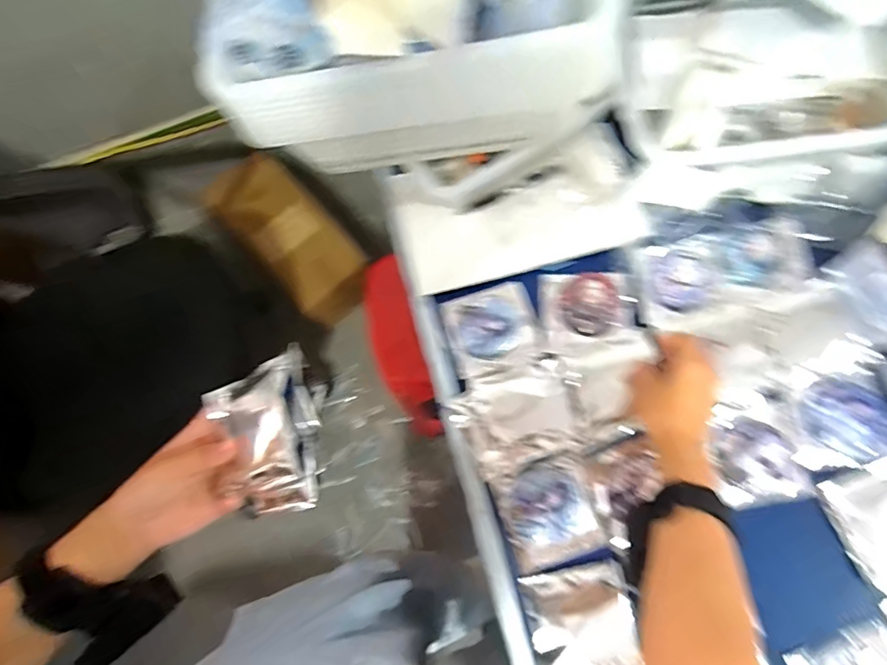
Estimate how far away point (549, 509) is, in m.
0.50
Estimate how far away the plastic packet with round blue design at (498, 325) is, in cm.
57.4
